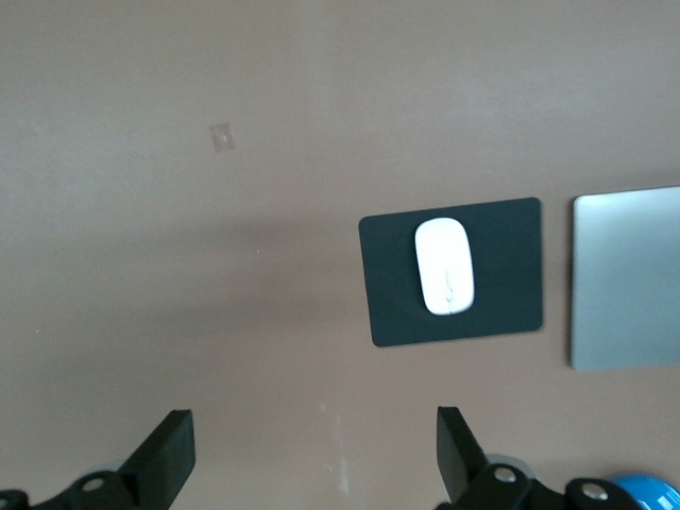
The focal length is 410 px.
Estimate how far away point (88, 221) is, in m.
0.482
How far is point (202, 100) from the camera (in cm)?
44.2
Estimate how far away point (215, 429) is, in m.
0.540
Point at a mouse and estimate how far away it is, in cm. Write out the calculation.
Location: (442, 244)
Edge pixels: (437, 217), (453, 314)
Size in the image = √((453 − 437)² + (314 − 217)²) = 98 px
Actual size ≈ 11.6 cm
Depth = focal length × actual size / size in the image = 410 × 11.6 / 98 = 48.5 cm
